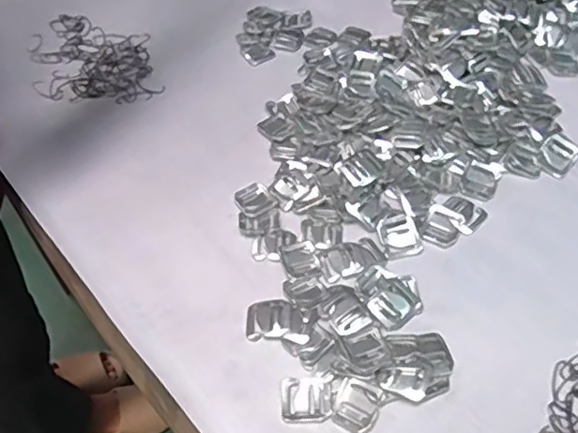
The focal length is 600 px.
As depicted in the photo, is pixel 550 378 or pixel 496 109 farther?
pixel 496 109

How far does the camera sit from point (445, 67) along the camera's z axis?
594mm

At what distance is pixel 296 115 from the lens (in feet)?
1.914

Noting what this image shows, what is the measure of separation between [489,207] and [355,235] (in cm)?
11.8

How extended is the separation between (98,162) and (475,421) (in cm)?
39.4

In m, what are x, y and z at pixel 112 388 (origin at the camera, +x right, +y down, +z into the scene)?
(-0.353, 0.344, 1.174)

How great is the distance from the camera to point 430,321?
0.449 metres

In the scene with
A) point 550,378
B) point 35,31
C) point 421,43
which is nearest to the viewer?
point 550,378

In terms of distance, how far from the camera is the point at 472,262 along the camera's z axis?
48.2cm

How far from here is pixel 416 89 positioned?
0.592 meters

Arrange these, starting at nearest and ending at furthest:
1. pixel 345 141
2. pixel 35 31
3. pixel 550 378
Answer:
1. pixel 550 378
2. pixel 345 141
3. pixel 35 31

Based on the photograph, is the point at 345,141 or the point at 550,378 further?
the point at 345,141

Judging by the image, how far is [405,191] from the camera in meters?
0.521

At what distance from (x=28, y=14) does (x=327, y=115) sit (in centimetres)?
39.6

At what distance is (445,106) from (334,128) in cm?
10.9

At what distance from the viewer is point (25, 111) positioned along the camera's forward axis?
602mm

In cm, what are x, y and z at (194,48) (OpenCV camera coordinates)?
(-10.5, -18.8, 66.7)

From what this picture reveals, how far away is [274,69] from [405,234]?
0.248 meters

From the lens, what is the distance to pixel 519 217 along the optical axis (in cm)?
50.9

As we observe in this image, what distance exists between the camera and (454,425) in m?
0.402

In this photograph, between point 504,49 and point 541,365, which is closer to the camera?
point 541,365

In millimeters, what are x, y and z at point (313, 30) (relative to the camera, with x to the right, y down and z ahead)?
(27, -206, 670)

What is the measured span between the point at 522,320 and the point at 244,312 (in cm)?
20.9
